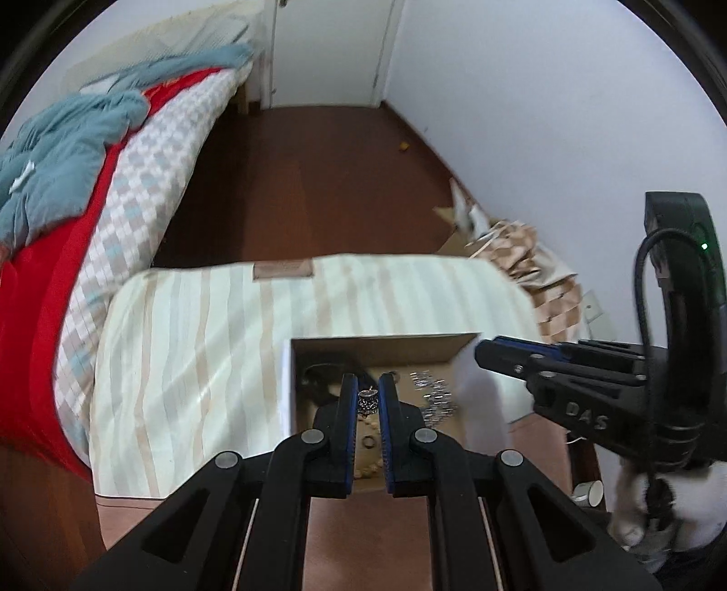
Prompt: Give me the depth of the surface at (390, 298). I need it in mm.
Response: 332 millimeters

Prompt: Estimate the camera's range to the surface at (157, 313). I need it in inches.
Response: 10.4 inches

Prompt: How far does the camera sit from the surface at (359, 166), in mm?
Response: 1276 millimeters

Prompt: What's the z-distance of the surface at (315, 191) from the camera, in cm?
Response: 111.6 centimeters

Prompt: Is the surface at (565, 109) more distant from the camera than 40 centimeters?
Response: yes

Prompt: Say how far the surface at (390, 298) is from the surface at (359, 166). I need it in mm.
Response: 1179 millimeters

